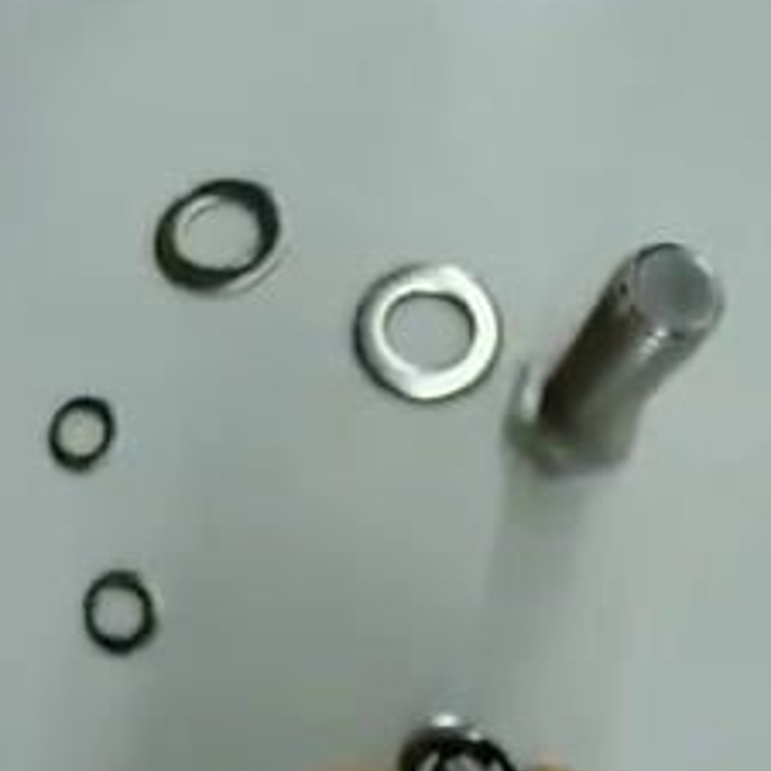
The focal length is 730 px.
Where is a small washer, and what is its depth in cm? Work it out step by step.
Position in the image: (399, 375)
Edge pixels: (377, 283), (477, 382)
Size in pixels = √((477 − 377)² + (382 − 283)²) = 141 px
Real size ≈ 3.5 cm
Depth = focal length × real size ÷ size in pixels = 730 × 3.5 ÷ 141 = 18.1 cm
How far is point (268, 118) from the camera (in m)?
0.19
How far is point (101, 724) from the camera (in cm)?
14.4
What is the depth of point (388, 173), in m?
0.19
